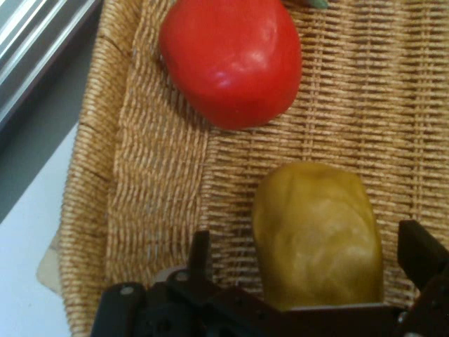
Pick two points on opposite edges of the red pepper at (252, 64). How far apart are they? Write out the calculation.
True size ≈ 6.7 cm
Endpoints: (165, 64), (300, 64)
Apparent size = 300 - 165 = 135 px
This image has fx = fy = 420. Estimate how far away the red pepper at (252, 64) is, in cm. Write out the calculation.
Depth = focal length × true size / apparent size = 420 × 6.7 / 135 = 20.8 cm
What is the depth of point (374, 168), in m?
0.23
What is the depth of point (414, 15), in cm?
24.4
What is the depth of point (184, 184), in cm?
23.8
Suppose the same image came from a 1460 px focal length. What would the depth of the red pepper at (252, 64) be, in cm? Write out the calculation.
Depth = focal length × true size / apparent size = 1460 × 6.7 / 135 = 72.5 cm
